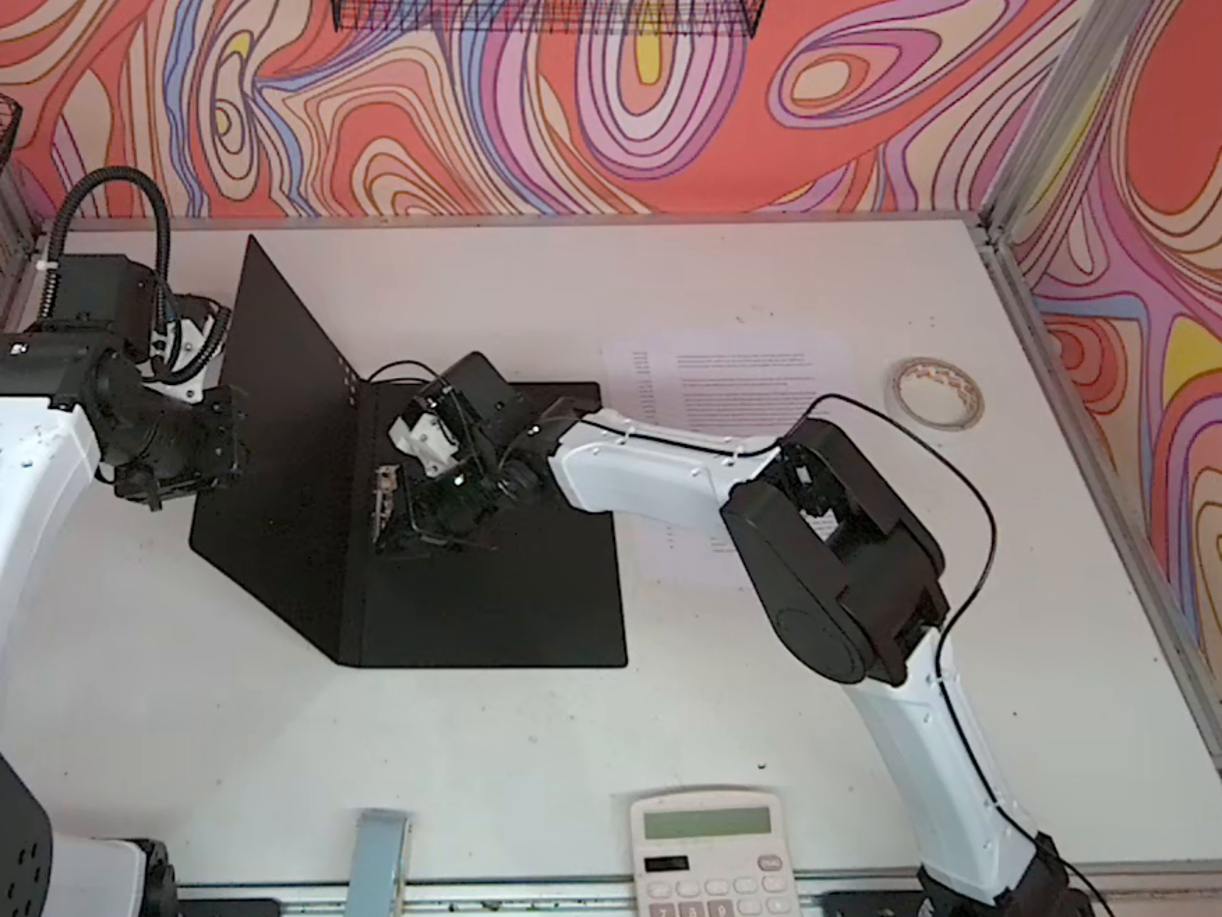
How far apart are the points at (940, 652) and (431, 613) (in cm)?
45.4
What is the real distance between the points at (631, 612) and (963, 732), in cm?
34.5
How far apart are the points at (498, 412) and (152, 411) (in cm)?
27.4
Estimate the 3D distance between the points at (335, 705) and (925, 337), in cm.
74.0
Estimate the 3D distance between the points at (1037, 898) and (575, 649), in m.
0.382
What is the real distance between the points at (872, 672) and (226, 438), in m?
0.434
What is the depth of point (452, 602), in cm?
93.0
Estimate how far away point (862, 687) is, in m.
0.579
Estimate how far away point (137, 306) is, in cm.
66.7
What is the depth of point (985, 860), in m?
0.631
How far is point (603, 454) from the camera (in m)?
0.706
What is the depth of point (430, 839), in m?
0.802
